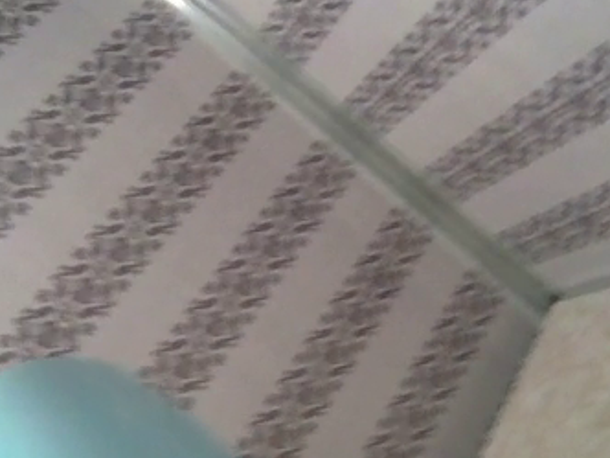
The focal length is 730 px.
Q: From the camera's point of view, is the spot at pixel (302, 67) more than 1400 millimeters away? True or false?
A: False.
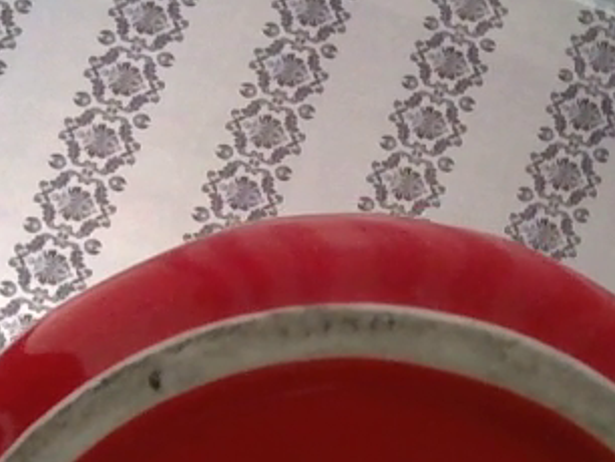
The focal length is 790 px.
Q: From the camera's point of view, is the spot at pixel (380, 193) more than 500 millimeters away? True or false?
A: True.
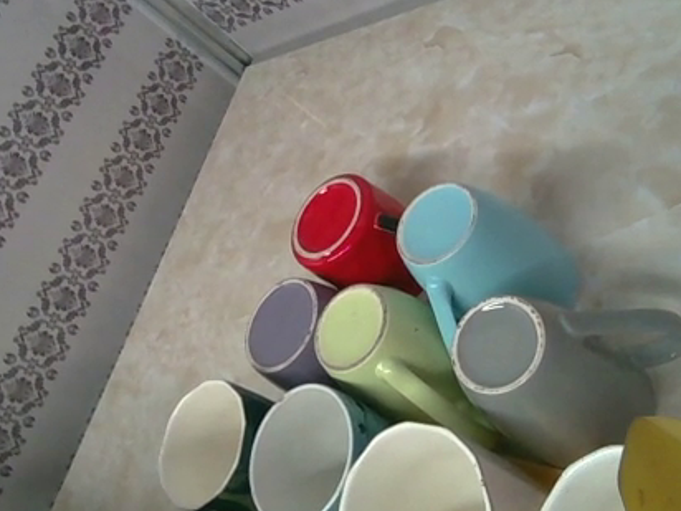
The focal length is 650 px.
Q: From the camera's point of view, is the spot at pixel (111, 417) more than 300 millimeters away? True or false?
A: True.
